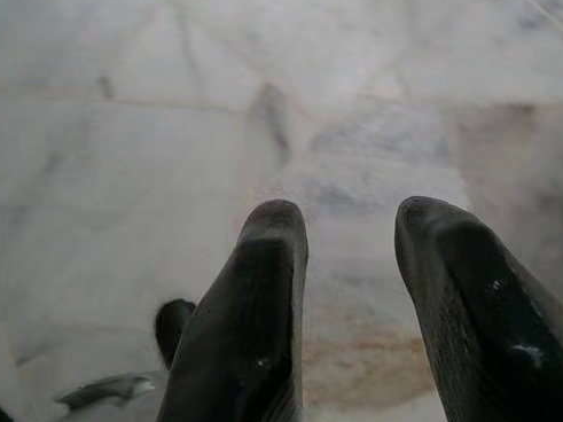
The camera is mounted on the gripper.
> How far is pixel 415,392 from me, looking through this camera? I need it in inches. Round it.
The depth is 26 inches.
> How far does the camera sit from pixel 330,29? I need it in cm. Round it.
68 centimetres, roughly.
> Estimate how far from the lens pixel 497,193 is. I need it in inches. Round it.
It's 27 inches away.
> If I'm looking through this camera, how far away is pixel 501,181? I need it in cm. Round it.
Estimated at 67 centimetres.
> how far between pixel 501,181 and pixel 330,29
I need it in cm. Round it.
About 34 centimetres apart.
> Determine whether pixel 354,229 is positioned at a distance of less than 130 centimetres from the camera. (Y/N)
Y.
